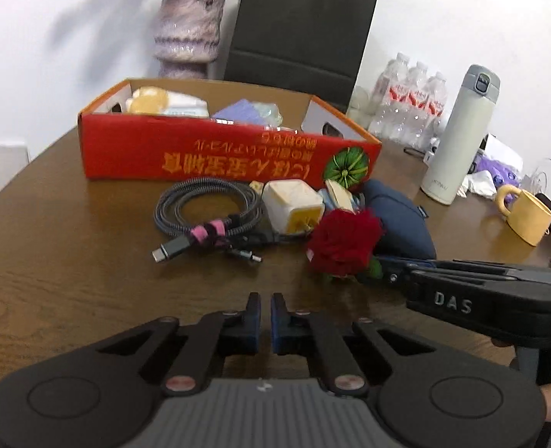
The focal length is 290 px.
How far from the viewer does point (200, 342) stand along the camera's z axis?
3.04 inches

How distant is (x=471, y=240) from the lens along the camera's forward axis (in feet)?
1.108

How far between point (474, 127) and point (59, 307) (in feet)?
1.674

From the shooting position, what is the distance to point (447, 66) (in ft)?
1.908

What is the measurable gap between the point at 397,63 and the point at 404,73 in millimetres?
30

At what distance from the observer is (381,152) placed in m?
0.552

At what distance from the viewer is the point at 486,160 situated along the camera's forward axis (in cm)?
59.0

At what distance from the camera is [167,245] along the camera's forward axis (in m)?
0.184

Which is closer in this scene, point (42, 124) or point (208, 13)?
point (208, 13)

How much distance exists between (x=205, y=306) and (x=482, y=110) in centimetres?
43.3

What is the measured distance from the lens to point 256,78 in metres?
0.496

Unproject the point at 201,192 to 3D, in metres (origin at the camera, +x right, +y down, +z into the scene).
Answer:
(-0.071, -0.030, 0.271)

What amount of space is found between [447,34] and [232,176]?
2.314ft

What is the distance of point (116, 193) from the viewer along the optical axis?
242 mm

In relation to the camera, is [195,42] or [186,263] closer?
[186,263]

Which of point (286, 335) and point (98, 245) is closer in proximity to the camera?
point (286, 335)

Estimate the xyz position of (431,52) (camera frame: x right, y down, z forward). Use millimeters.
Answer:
(403, -439, 562)

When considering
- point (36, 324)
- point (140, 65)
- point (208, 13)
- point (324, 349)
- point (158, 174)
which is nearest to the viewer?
point (324, 349)

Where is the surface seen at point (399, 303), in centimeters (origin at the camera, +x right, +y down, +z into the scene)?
(10.0, 6.3, 21.0)

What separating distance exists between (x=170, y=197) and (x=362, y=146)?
0.687 ft

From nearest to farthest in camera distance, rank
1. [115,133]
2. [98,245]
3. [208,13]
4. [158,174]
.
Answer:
[98,245]
[115,133]
[158,174]
[208,13]

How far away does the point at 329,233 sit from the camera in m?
0.175

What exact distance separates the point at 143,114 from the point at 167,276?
5.87 inches
